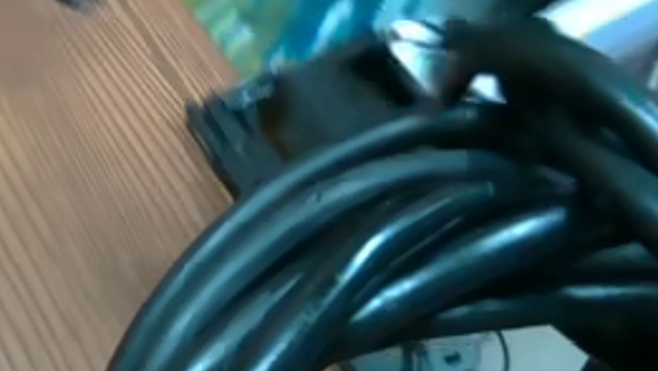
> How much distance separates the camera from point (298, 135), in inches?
about 15.8 in
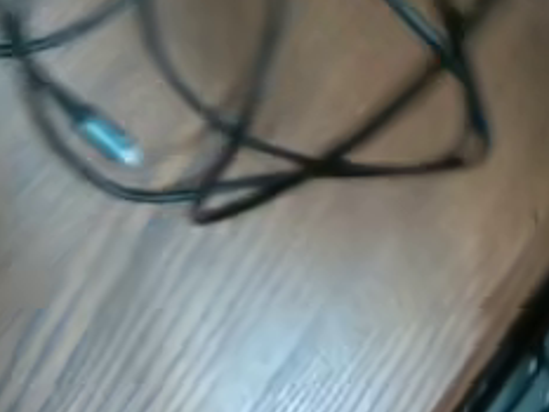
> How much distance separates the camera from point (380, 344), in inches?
about 15.1 in
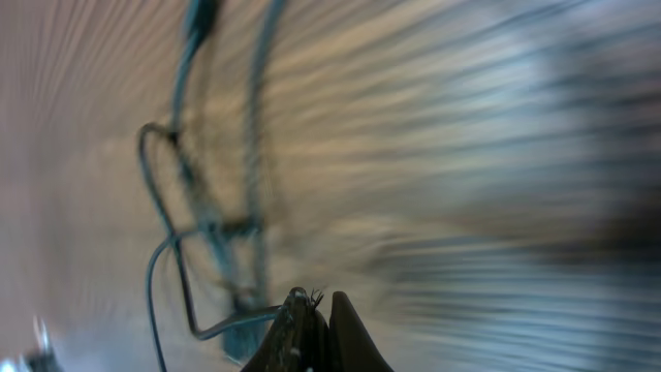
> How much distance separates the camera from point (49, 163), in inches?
about 15.4 in
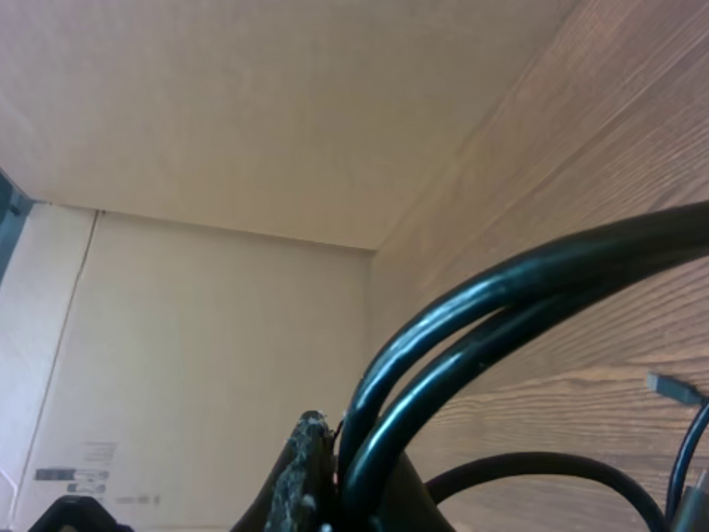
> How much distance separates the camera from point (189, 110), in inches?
about 26.8 in
